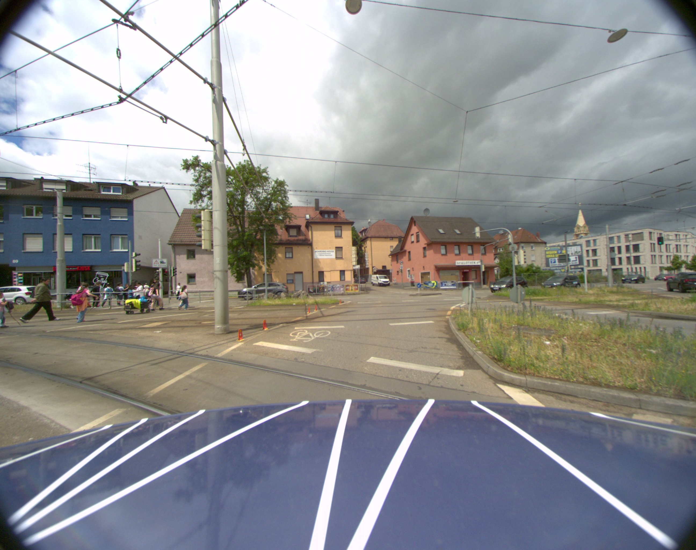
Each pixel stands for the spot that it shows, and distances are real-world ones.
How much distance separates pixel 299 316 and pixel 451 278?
28.0 metres

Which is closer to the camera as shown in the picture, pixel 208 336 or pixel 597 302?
pixel 208 336

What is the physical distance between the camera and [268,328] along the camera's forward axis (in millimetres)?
8325

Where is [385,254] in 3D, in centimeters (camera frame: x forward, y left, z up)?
(5814, -856, 538)

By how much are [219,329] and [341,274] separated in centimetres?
2223

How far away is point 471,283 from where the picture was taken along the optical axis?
34240 mm

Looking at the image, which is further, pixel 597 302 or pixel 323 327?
pixel 597 302

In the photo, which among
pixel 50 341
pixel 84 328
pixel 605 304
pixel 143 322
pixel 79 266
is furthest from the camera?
pixel 79 266

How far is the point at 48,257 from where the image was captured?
23.0 metres

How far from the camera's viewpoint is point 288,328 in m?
8.15

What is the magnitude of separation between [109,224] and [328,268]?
73.1 feet

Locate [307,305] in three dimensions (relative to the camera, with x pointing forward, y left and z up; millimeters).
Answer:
(14927, 2541, -1714)

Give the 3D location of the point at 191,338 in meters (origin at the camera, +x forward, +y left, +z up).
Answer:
(6.88, 4.45, -1.70)

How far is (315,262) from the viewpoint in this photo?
28968mm

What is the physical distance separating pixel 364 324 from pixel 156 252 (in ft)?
102

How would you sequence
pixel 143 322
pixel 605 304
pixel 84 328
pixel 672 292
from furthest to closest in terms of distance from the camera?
pixel 672 292
pixel 605 304
pixel 143 322
pixel 84 328

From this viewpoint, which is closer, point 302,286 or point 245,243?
point 245,243

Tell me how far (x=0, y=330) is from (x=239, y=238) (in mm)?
15255

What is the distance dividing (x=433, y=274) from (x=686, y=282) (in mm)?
20286

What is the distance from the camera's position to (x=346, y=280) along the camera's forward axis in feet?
97.9

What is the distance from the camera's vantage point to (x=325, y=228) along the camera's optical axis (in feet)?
96.3

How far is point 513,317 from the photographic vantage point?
23.4 ft

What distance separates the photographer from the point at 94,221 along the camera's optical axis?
78.4 feet
